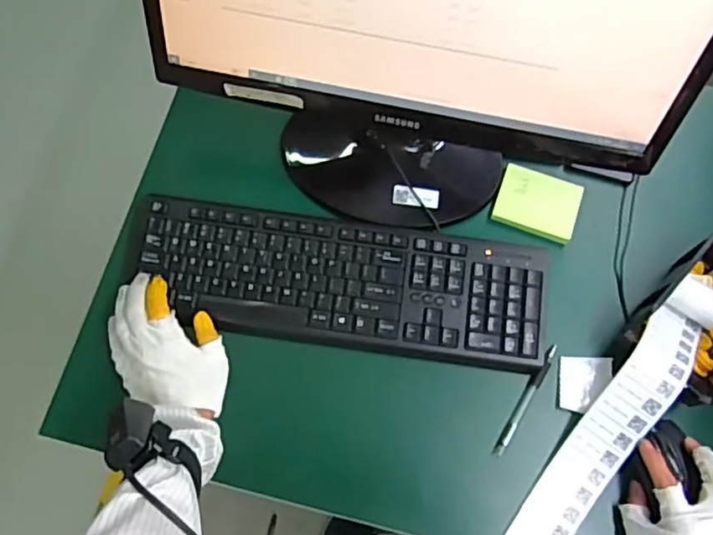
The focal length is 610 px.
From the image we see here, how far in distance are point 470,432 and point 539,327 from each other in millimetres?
123

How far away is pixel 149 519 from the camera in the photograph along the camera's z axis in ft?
1.31

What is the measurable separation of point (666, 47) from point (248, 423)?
51.0 cm

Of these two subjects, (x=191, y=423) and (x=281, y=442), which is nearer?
(x=191, y=423)

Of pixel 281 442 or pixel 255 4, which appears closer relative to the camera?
pixel 255 4

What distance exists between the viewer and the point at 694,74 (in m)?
0.50

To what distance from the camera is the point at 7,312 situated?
1321 mm

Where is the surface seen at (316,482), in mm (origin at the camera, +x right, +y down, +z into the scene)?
(-41, 217, 610)

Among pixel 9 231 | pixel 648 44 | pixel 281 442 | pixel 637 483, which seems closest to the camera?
pixel 648 44

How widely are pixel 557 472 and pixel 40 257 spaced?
47.72 inches

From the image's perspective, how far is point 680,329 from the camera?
1.964 ft

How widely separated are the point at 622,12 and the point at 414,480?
44.5 centimetres

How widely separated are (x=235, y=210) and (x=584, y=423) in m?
0.40

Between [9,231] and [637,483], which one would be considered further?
[9,231]

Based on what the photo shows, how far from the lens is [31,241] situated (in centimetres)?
134.4

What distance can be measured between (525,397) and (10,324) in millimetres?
1179

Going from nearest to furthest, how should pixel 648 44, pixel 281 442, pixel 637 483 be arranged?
pixel 648 44 → pixel 637 483 → pixel 281 442

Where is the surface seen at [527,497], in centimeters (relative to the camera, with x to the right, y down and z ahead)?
(15.7, 21.2, 56.4)

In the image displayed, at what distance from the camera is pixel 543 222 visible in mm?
651

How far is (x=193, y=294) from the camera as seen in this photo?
60.2 centimetres

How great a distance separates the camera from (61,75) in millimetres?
1796

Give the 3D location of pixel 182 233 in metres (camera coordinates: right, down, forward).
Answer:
(-0.177, -0.034, 0.617)

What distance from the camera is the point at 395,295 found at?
2.009 ft
